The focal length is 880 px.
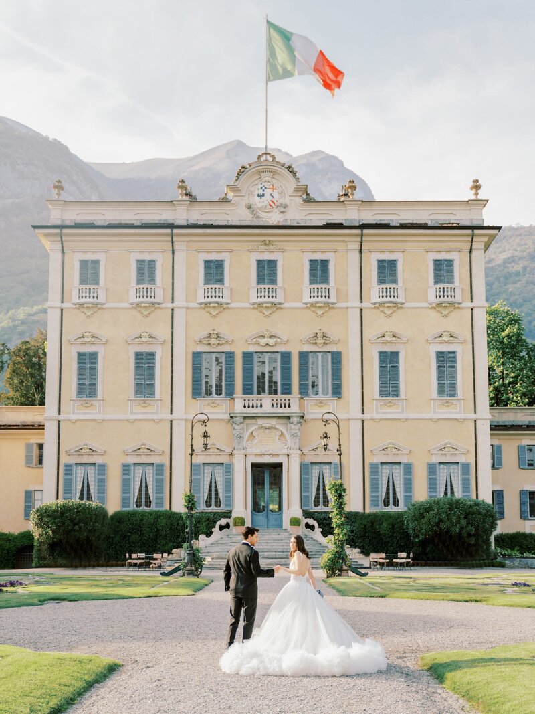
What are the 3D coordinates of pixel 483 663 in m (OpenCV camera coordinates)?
(3.07, 4.35, 12.45)

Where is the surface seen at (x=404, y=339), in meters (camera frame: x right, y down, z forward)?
(6.04, -0.77, 38.75)

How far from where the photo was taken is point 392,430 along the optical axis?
38219 millimetres

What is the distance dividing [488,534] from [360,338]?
993 centimetres

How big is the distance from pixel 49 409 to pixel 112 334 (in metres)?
4.23

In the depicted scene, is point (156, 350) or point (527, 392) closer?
point (156, 350)

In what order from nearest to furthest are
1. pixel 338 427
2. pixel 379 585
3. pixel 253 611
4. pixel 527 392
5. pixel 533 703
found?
pixel 533 703, pixel 253 611, pixel 379 585, pixel 338 427, pixel 527 392

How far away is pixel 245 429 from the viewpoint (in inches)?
1481

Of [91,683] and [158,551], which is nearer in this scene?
[91,683]

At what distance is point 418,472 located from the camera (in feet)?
125

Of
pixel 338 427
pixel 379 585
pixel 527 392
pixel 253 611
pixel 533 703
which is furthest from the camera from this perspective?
pixel 527 392

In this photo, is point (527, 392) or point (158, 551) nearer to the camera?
point (158, 551)

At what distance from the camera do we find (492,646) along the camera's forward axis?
561 inches

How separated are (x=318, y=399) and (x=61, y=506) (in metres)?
11.7

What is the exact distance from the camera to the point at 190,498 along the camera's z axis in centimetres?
3119

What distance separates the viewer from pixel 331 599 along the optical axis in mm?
21797

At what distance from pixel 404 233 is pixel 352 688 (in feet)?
99.0

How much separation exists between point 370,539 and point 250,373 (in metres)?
8.79

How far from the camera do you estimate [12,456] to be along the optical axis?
41.0 metres

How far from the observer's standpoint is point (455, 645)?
14.5 metres

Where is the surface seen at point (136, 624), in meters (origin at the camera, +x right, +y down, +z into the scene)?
(-2.52, 5.13, 16.83)

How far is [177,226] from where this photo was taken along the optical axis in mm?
38844

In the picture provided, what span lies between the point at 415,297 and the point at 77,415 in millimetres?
15822
